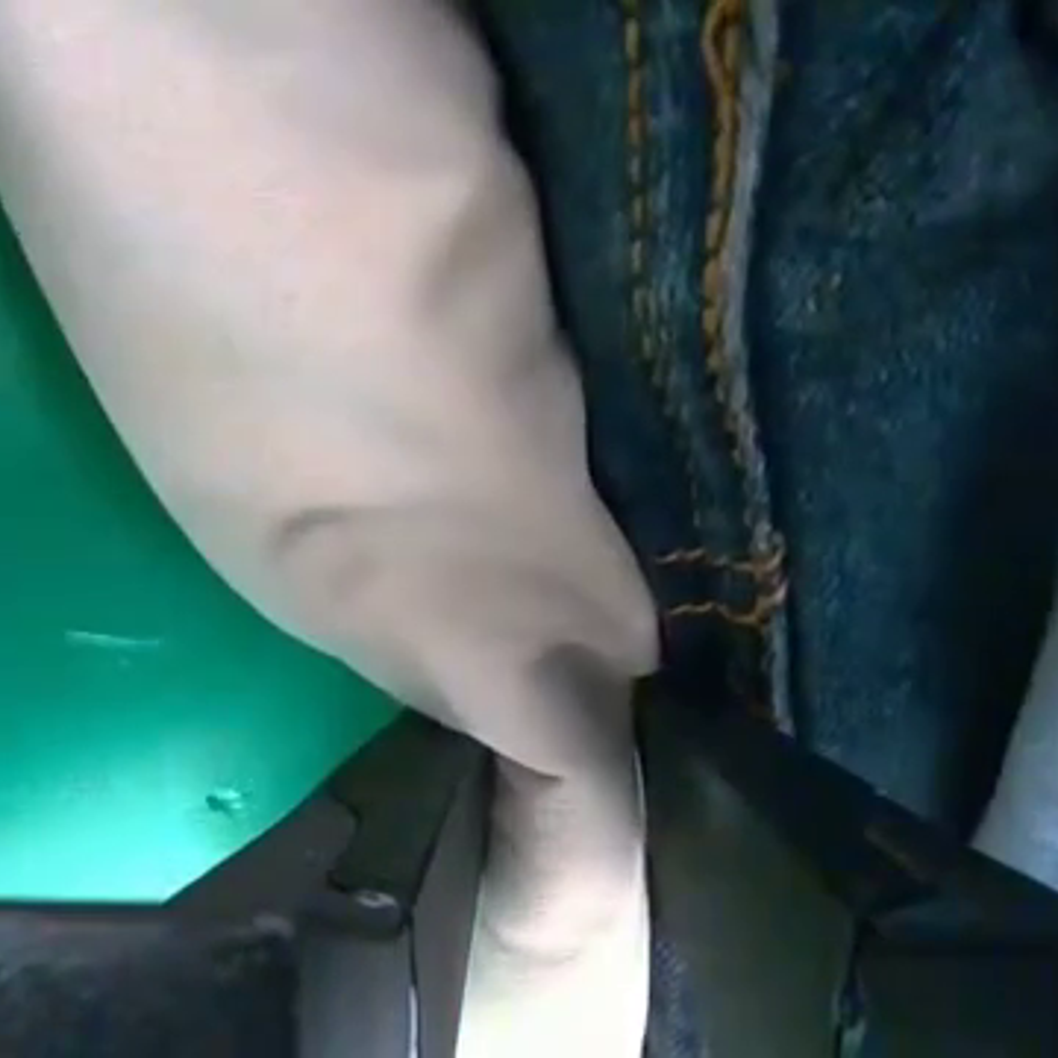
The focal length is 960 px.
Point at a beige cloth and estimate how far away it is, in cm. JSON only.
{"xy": [260, 177], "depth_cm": 7.5}
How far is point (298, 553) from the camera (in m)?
0.088
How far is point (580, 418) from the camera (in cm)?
9.4
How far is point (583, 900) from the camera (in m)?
0.097
